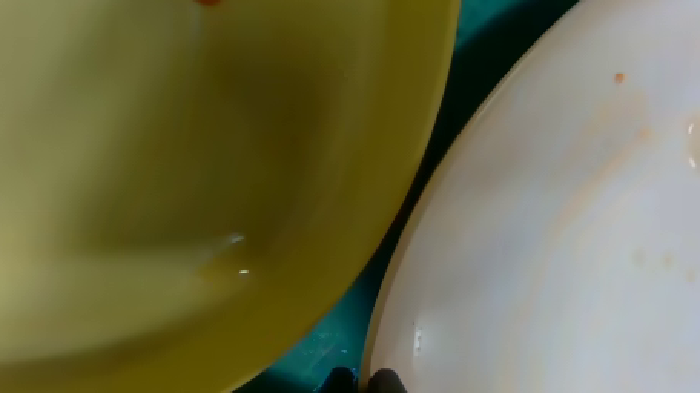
Depth to the yellow-green plate at [100, 169], please. In centimetres, please. Tell me briefly. The yellow-green plate at [100, 169] sits 10.0 centimeters from the camera.
Say whether the surface at [43, 392] is located less than 20 centimeters from the camera that shot this. yes
Is the gap between the camera and the surface at [123, 68] smaller than 13 centimeters? yes
